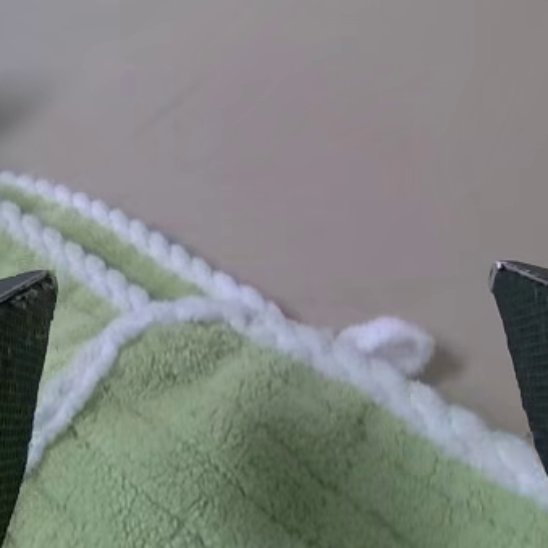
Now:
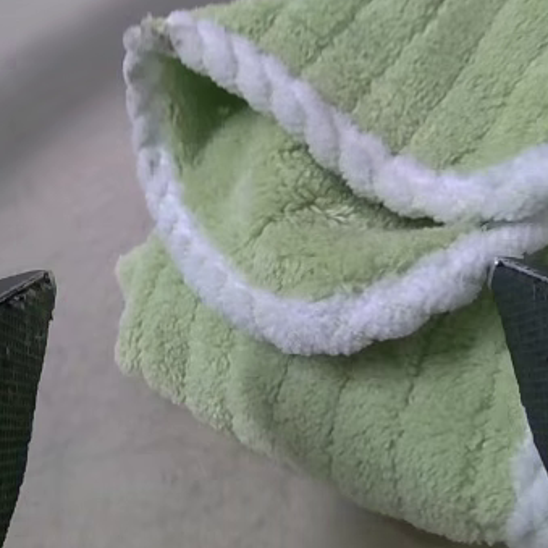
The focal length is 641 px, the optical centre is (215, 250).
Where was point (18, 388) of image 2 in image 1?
on the gripper
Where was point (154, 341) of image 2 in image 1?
hidden
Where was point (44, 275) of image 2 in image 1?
on the gripper
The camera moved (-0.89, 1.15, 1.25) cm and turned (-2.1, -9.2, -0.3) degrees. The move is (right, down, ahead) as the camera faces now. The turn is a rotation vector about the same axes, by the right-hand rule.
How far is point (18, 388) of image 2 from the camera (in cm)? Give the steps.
In image 1: it moves with the camera, so can't triangulate
Estimated depth ≈ 8.5 cm
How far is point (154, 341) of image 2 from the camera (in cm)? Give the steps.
In image 1: hidden, so can't triangulate
Estimated depth ≈ 15.0 cm
